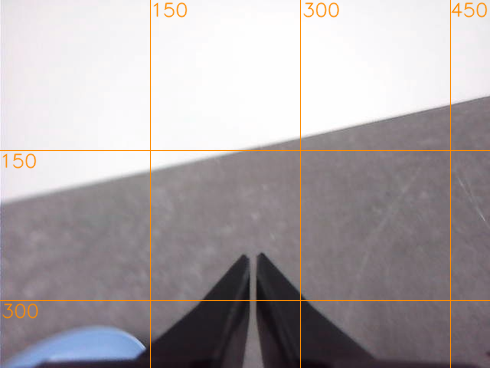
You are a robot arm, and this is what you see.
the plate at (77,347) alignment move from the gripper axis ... 17.2 centimeters left; 20.3 centimeters down
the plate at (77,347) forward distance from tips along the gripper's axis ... 15.6 centimeters
